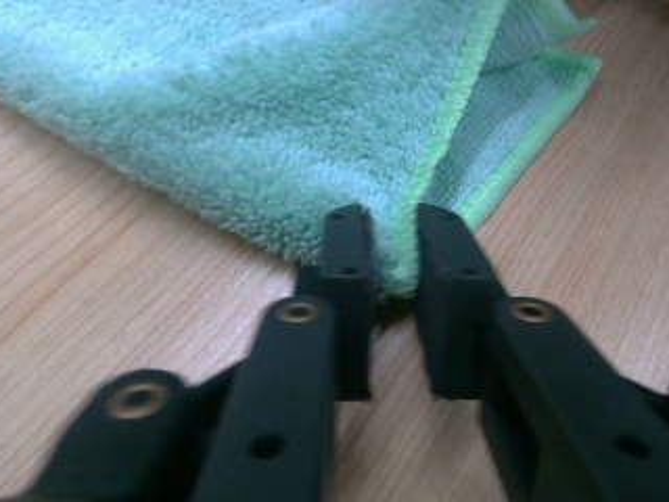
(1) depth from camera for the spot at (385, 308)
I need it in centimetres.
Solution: 10 centimetres.
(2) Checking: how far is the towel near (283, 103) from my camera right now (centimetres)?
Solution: 11 centimetres.
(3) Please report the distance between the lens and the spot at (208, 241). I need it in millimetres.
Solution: 120 millimetres.
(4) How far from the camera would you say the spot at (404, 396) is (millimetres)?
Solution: 101 millimetres.
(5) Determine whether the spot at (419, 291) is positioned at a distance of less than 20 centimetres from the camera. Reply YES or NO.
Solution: YES.
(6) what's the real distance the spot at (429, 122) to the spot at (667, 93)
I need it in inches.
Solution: 4 inches.
